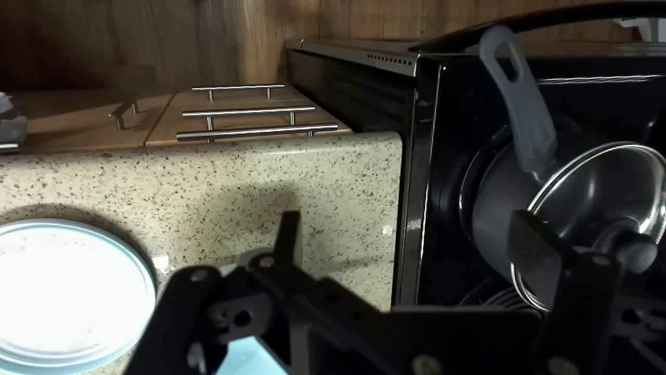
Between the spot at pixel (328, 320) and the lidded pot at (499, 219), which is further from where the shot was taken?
lidded pot at (499, 219)

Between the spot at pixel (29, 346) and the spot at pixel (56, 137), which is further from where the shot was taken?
spot at pixel (56, 137)

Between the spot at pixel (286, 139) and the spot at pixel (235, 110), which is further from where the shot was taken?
spot at pixel (235, 110)

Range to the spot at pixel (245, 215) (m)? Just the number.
0.435

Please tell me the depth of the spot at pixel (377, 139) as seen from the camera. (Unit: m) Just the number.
0.453

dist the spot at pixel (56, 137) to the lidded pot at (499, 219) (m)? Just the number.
0.592

